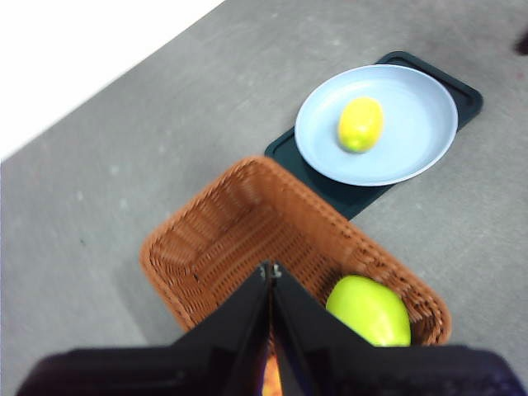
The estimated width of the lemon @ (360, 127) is 5cm.
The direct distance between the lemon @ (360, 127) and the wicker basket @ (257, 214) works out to 17cm.
